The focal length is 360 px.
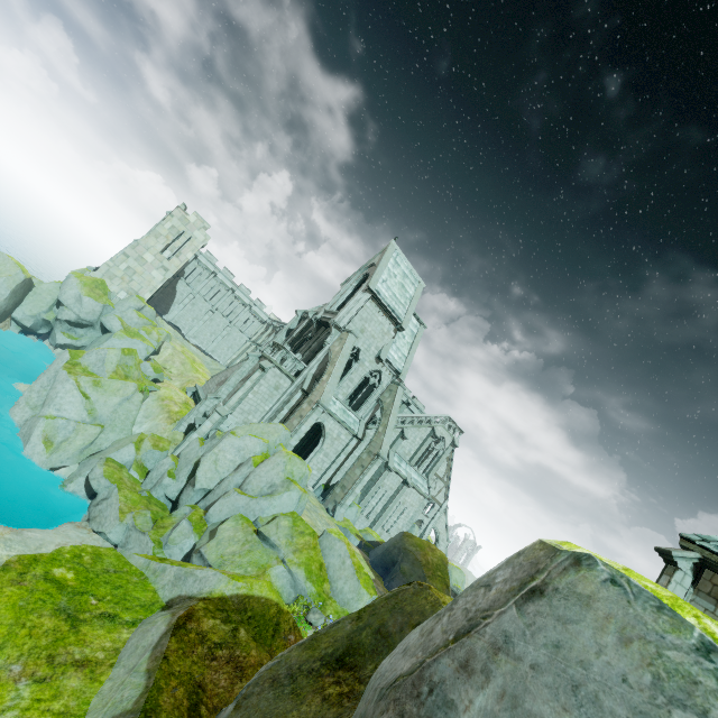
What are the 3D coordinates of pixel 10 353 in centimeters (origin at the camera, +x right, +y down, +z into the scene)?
(-3129, -45, 3225)

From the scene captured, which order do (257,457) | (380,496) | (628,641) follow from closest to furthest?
(628,641) → (257,457) → (380,496)

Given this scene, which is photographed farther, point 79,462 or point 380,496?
point 380,496

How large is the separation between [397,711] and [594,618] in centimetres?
91

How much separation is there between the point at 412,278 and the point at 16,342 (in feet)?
124

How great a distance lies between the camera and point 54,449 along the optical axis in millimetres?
21672

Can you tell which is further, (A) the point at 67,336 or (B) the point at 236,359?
(B) the point at 236,359

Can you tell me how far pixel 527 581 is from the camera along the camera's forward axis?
63.8 inches

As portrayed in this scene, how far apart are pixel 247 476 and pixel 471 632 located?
19.4 m

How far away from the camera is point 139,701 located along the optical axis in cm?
346

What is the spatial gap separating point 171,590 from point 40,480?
2194 centimetres

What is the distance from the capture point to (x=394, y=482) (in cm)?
3475

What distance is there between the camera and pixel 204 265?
185 ft

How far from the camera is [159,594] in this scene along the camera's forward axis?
5.47 meters

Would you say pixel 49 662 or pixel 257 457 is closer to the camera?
pixel 49 662

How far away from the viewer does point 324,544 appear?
15.7 m

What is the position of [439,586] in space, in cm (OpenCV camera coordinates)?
(462, 1308, 2067)

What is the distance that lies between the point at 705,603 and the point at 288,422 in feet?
69.1

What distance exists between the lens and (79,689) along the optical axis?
3695 millimetres

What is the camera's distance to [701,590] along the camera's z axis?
9602 millimetres

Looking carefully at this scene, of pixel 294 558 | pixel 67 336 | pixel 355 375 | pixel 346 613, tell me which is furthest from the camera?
pixel 67 336

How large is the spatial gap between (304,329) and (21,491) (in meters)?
22.8

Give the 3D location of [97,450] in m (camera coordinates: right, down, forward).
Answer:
(-17.27, 6.03, 23.67)
